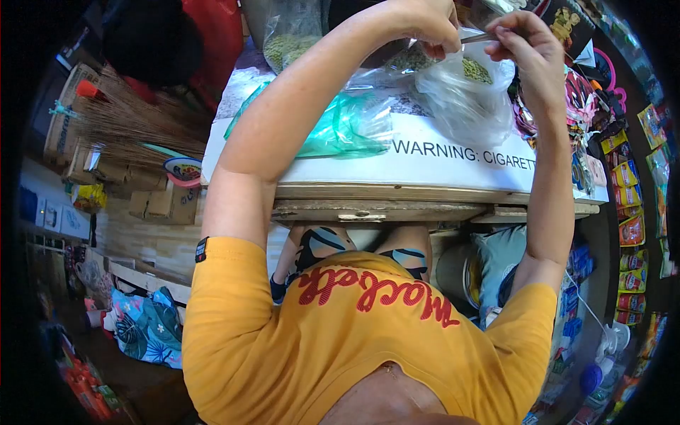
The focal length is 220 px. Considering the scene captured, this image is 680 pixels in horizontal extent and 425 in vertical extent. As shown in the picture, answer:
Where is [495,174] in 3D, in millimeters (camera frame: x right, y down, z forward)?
(223, -56, 282)

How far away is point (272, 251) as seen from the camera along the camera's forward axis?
3.219ft

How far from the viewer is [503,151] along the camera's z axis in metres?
0.292

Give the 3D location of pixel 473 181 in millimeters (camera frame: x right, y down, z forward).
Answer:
(177, -44, 279)

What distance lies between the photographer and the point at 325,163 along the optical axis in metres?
0.271

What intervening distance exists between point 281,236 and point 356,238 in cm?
36.7

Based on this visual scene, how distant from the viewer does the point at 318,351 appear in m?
0.157

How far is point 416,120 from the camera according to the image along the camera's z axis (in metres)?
0.290

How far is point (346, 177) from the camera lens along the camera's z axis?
0.272m

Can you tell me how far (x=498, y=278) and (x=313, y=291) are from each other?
567mm

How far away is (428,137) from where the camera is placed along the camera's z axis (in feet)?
0.940

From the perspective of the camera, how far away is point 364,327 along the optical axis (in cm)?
21.2

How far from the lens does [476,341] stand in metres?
0.188

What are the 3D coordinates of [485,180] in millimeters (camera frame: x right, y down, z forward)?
(200, -47, 280)
